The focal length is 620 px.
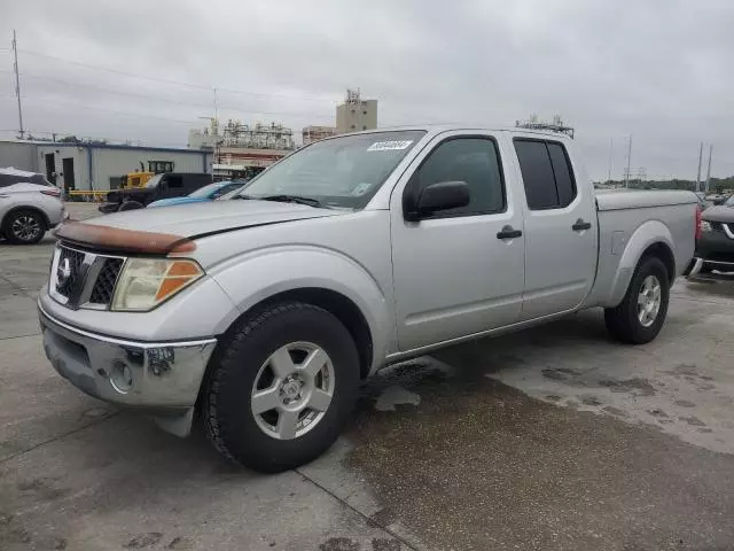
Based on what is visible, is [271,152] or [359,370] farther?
[271,152]

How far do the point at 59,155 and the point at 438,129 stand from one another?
48765 mm

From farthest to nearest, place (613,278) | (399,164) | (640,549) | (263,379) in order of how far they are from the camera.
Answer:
(613,278)
(399,164)
(263,379)
(640,549)

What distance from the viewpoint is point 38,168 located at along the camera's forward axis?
47.8 metres

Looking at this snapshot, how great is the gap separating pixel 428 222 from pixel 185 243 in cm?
143

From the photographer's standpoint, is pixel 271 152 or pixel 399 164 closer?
pixel 399 164

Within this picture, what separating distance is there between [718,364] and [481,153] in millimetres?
2671

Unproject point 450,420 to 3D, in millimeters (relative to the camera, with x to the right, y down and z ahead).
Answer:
(493, 861, 3680)

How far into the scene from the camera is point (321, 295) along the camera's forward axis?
3.04 metres

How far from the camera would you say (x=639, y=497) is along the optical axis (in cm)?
281

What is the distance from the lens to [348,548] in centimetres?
241

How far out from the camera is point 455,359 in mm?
4918

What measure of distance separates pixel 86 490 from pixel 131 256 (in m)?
1.12

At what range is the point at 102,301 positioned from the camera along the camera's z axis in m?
2.71

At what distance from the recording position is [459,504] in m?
2.73

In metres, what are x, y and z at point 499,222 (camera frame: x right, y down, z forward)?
(0.83, -0.33, 3.88)

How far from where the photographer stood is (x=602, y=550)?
7.91 ft

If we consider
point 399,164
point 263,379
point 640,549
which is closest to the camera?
point 640,549

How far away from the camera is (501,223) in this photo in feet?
12.8

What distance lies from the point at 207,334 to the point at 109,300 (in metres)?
0.48

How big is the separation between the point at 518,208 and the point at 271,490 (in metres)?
2.35

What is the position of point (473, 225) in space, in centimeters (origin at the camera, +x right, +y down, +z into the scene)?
(64, -30, 372)

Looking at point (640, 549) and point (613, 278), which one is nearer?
point (640, 549)
